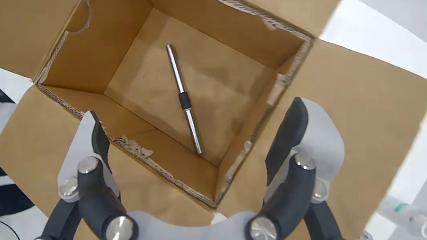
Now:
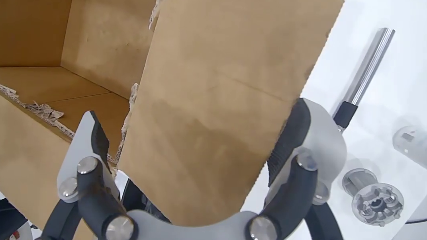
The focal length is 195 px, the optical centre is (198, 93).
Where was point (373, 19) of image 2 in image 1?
hidden
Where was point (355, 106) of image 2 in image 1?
hidden
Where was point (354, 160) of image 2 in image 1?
hidden
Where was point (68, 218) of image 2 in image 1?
on the gripper
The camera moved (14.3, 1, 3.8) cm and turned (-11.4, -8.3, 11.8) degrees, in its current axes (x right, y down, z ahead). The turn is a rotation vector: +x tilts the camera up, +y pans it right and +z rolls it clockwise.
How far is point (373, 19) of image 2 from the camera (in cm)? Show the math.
In image 1: hidden, so can't triangulate
Depth by eye ≈ 23.6 cm
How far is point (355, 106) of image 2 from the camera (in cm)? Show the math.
In image 1: hidden, so can't triangulate
Depth by eye ≈ 24.5 cm
